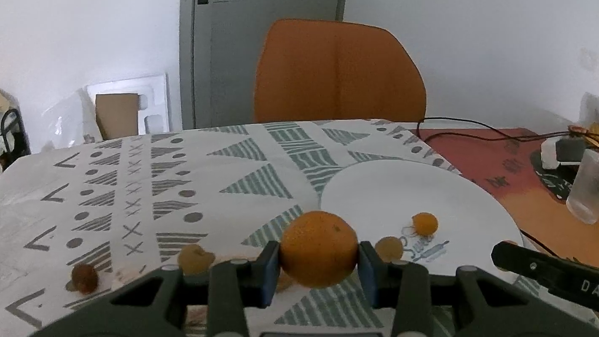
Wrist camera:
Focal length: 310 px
> Is the large orange at <318, 249> or the brown fruit at <83, 274> wider in reality?
large orange
> On screen, relative to the brown fruit at <83, 274>, is the white plate at <378, 198> up or down?
up
> To be horizontally centred in the wrist-camera photo, does the brown fruit at <83, 274> need to move right or left?
right
> Taking the brown fruit at <83, 274> as the reference, is the white plate at <378, 198> closer or farther from the camera's point of view?
farther
> To end up at the brown fruit at <83, 274>, should the white plate at <378, 198> be nudged left or right?
left
> The brown fruit at <83, 274> is where the large orange at <318, 249> has to end up. Which way does it move, left or right?
left
> The white plate at <378, 198> is the goal; which way does the large orange at <318, 249> move relative to the camera: farther or closer?
farther
